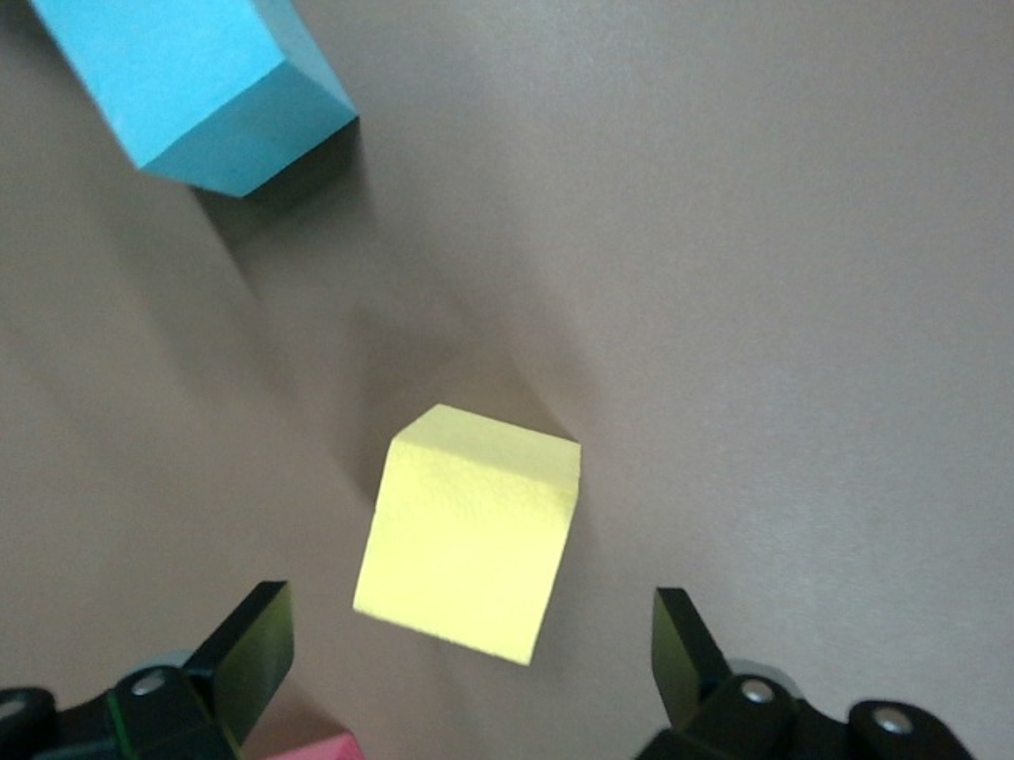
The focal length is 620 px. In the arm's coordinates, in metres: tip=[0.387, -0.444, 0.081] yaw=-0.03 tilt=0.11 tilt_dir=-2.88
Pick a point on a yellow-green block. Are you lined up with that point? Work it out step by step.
Yellow-green block: pixel (477, 499)
Where the gripper would land: (486, 581)
Error right in the picture ~ -0.002 m
Error up in the picture ~ 0.026 m
Picture right, in the arm's axes = (cos(yaw), sin(yaw)) = (cos(-0.03), sin(-0.03)) = (1.000, -0.030)
Picture up, in the arm's axes = (-sin(yaw), cos(yaw)) = (0.030, 1.000)
Move = error right * picture right + error up * picture up = -0.002 * (1.000, -0.030) + 0.026 * (0.030, 1.000) = (-0.001, 0.026) m
Goal = tip + move = (0.387, -0.444) + (-0.001, 0.026) = (0.386, -0.418) m
Length of the move = sqrt((-0.001)**2 + 0.026**2) = 0.026 m
Lined up (within 0.02 m)? 0.026 >= 0.02, so no
